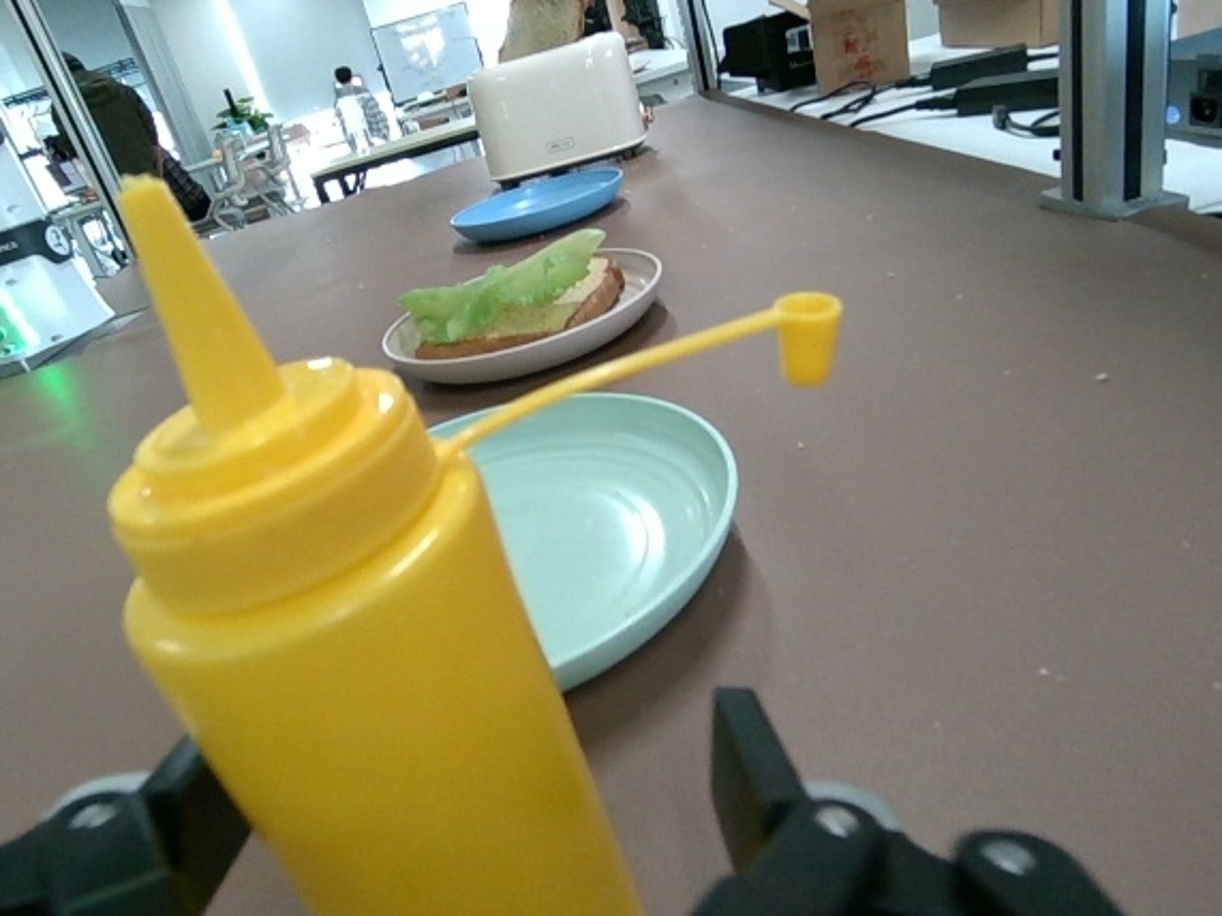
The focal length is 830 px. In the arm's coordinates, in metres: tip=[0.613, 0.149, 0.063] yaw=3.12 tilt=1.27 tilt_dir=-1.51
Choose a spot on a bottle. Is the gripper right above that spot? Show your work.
Bottle: at (356, 600)
Spot straight below the gripper: (584, 914)
Error right in the image: about 0.009 m (as if seen from straight overhead; perspective puts the point's pixel left of the landing spot)
Error up in the image: about -0.054 m (as if seen from straight overhead; perspective puts the point's pixel above the landing spot)
Image right, in the arm's axes = (cos(yaw), sin(yaw)) = (cos(3.12), sin(3.12)) = (-1.000, 0.022)
Image up, in the arm's axes = (-sin(yaw), cos(yaw)) = (-0.022, -1.000)
Move = error right * image right + error up * image up = 0.009 * (-1.000, 0.022) + (-0.054) * (-0.022, -1.000) = (-0.008, 0.054) m
New position = tip + move = (0.613, 0.149) + (-0.008, 0.054) = (0.605, 0.203) m
Length of the move = sqrt((-0.008)^2 + 0.054^2) = 0.055 m
Lined up (within 0.02 m)? 0.055 >= 0.02, so no
